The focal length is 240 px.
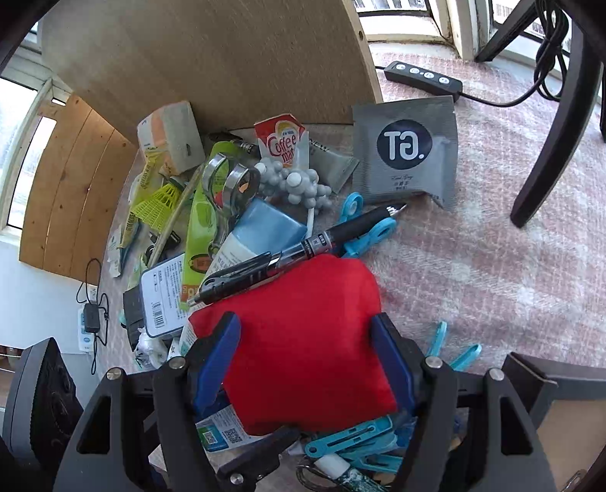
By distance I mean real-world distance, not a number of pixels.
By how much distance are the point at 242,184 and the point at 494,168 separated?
161 millimetres

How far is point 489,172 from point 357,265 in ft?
0.37

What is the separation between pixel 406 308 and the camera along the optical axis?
12.6cm

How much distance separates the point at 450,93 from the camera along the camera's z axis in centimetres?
12.5

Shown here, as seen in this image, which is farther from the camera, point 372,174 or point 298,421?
point 372,174

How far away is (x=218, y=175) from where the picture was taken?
0.401ft

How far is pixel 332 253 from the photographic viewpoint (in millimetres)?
128

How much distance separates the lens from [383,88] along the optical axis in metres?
0.16

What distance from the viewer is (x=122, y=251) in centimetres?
32.6

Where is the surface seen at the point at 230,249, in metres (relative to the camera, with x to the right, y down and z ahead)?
(-0.045, 0.002, 0.141)

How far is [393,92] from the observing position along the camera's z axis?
0.520 ft

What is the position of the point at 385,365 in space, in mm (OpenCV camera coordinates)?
(34, 49, 85)

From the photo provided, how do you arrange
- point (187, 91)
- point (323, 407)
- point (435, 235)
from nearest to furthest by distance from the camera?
point (323, 407) < point (435, 235) < point (187, 91)

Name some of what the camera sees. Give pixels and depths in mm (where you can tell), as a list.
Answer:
- black pen (293, 247): 127 mm
- dark-walled box (535, 376)
- grey GT sachet (406, 149): 131 mm
- pink checked cloth (496, 247): 105 mm
- red pouch (304, 343): 103 mm
- brown board (227, 55)

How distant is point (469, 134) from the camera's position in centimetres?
12.3

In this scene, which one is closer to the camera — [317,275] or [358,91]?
[317,275]

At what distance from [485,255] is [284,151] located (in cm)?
15.2

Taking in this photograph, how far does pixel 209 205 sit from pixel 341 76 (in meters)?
0.14
